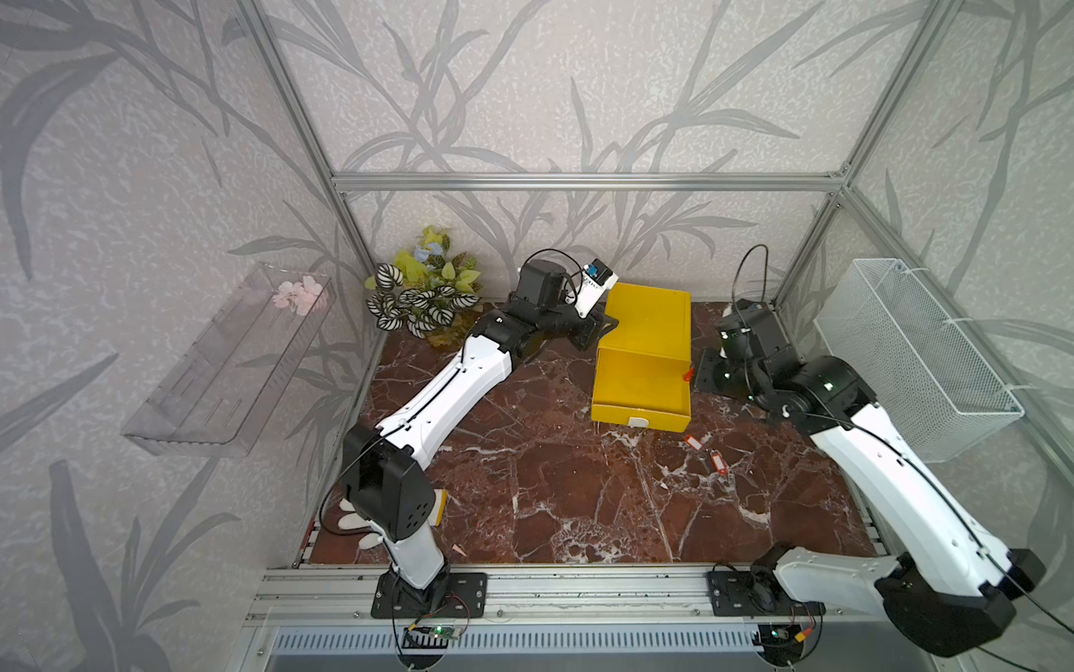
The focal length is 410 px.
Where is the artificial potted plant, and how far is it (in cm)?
(429, 293), 87.4 cm
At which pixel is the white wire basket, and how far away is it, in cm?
(952, 402), 58.9 cm
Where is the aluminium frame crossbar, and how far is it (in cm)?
(343, 183), 95.2 cm
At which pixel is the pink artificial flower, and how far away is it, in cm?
(302, 296), 78.2 cm
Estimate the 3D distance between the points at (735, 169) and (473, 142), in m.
0.61
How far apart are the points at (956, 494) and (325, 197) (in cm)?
140.2
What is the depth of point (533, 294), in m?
0.60
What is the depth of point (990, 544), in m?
0.39
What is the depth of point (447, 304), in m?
0.94
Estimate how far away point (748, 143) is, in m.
0.92
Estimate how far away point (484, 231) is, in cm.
108.8
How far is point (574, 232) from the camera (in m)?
1.10
